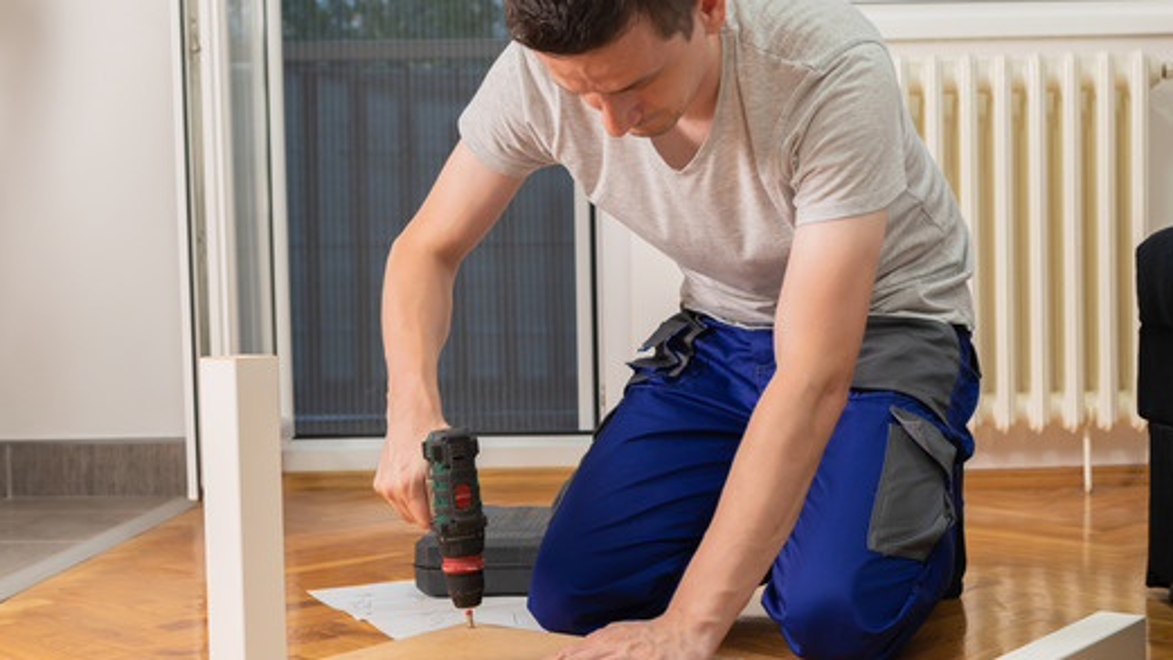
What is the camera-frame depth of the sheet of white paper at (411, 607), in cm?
206.1
